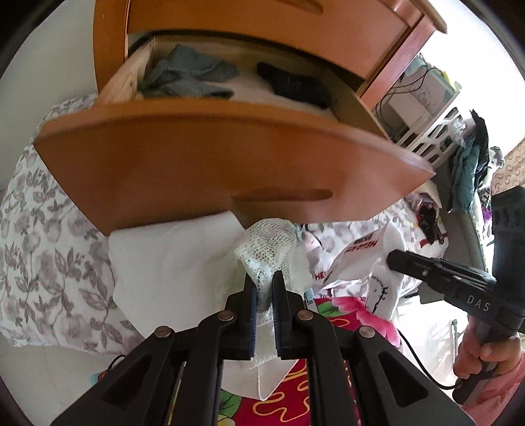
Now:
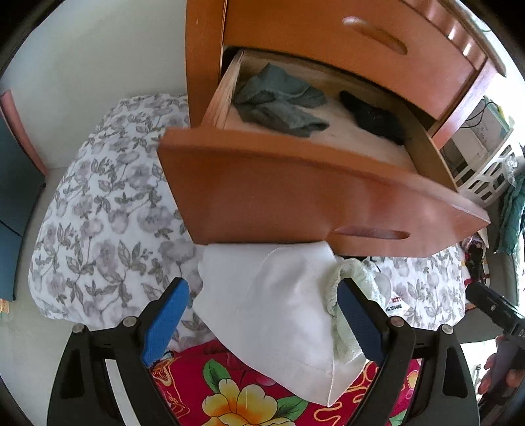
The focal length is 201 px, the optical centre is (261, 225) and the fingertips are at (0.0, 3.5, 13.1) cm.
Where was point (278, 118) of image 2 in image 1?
[176, 94]
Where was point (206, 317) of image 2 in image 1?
[129, 313]
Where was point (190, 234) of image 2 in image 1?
[94, 222]
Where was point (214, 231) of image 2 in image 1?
[113, 216]
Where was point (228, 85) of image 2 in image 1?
[129, 71]
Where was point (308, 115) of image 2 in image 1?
[211, 87]
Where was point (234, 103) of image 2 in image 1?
[140, 89]
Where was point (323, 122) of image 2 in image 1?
[227, 90]
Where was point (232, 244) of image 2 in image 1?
[134, 228]
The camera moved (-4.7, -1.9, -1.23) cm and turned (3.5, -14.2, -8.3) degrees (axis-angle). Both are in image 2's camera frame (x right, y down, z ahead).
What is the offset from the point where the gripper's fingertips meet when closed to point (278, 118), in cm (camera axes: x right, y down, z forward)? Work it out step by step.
Match in image 1: (176, 94)
Lens distortion: too large to triangulate
Estimated depth ≈ 21.2 cm
Right of the camera ≈ 1.9 cm
Down from the camera ≈ -12.5 cm
Offset = (right, down, depth) - fingertips = (1.9, -12.5, 21.2) - (0.0, 3.5, 13.1) = (1.9, -16.0, 8.1) cm
If I closed now, would that point be between the fingertips? no
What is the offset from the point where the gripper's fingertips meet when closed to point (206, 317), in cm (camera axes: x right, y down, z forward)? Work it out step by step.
Match in image 1: (129, 313)
Lens distortion: too large to triangulate
Estimated depth ≈ 18.8 cm
Right of the camera ≈ -5.7 cm
Down from the camera ≈ 9.5 cm
Offset = (right, down, depth) - fingertips = (-5.7, 9.5, 18.8) - (0.0, 3.5, 13.1) = (-5.7, 6.0, 5.7) cm
If I closed now, would that point be between the fingertips? no
